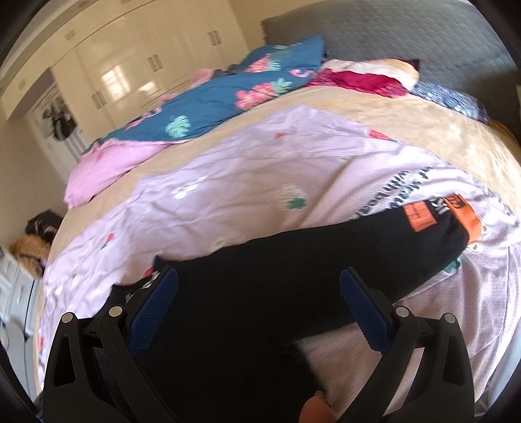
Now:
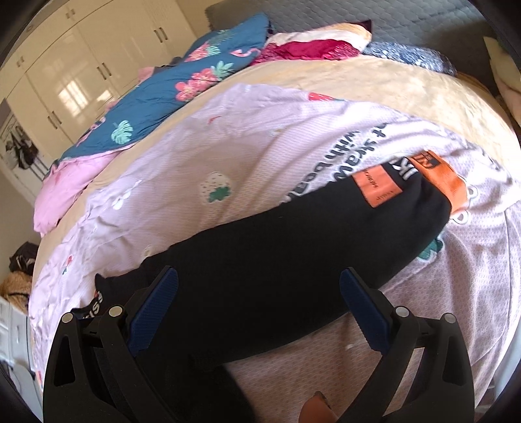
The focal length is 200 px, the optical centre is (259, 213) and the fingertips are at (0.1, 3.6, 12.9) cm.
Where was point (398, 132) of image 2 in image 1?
[437, 176]
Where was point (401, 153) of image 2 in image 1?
[438, 194]
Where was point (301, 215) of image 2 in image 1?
[366, 230]
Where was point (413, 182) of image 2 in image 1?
[445, 217]
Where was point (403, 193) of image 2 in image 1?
[437, 224]
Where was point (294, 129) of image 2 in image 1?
[360, 161]
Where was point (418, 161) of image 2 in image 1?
[450, 201]
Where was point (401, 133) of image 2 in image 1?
[439, 177]
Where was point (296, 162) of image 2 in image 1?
[361, 189]
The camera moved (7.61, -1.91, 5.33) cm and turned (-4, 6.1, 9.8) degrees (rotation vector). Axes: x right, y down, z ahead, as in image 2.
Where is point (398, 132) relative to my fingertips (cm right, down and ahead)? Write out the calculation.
In image 1: (437, 176)
Lens distortion: too large to triangulate
Estimated depth ≈ 22.0 cm
Right of the camera ≈ 20.1 cm
Down from the camera ≈ -11.8 cm
From the fingertips = (right, down, depth) - fingertips = (20.1, -11.8, 22.0) - (0.1, 3.6, 12.9) = (20.0, -15.4, 9.1) cm
Between the fingers? no
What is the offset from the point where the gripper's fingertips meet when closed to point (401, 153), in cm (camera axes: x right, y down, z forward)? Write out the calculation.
In image 1: (438, 194)
Lens distortion: too large to triangulate
Estimated depth ≈ 20.3 cm
Right of the camera ≈ 18.5 cm
Down from the camera ≈ -7.9 cm
From the fingertips = (right, down, depth) - fingertips = (18.5, -7.9, 20.3) - (0.1, 3.6, 12.9) = (18.4, -11.5, 7.4) cm
Between the fingers? no
